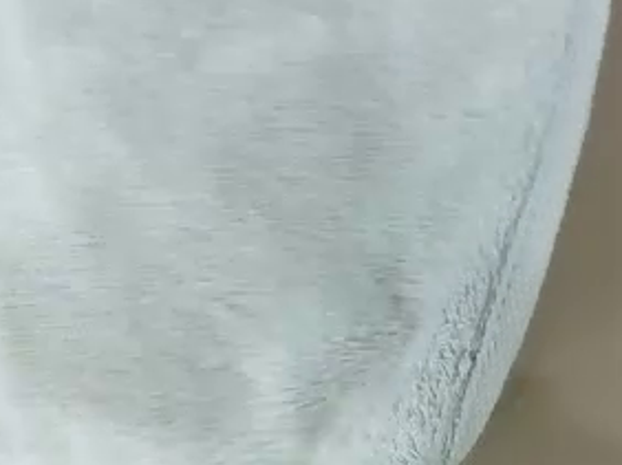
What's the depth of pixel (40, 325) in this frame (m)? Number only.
0.212
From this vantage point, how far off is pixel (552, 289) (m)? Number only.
0.174
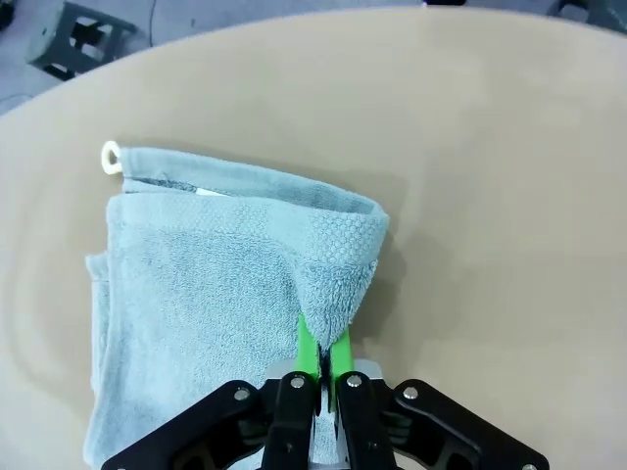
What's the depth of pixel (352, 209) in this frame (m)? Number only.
0.158
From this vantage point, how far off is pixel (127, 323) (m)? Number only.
0.183
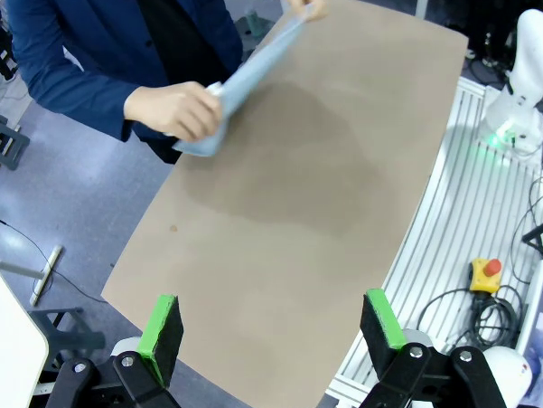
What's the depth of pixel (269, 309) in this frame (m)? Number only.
0.683
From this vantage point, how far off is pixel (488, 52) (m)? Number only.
1.599
